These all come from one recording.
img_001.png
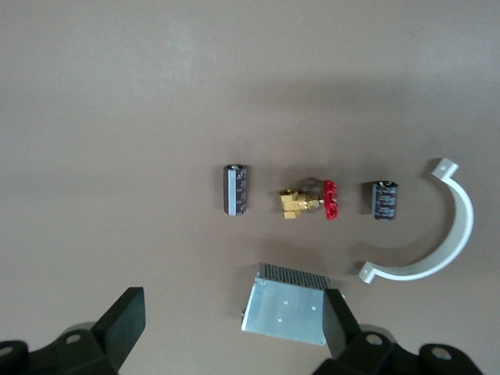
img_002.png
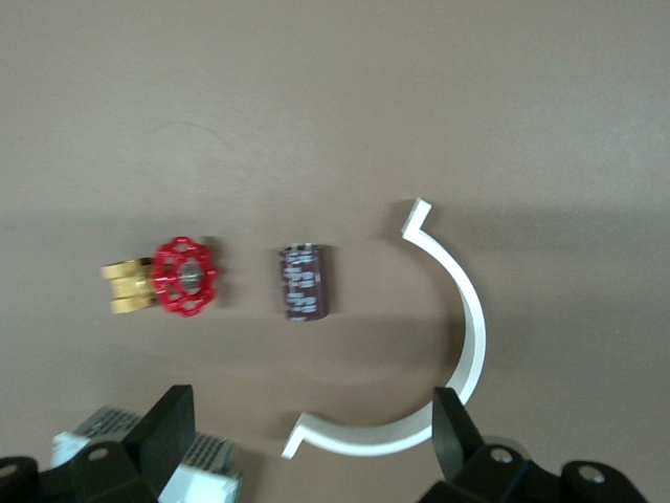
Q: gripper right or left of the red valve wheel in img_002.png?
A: right
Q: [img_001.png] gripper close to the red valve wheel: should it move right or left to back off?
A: left
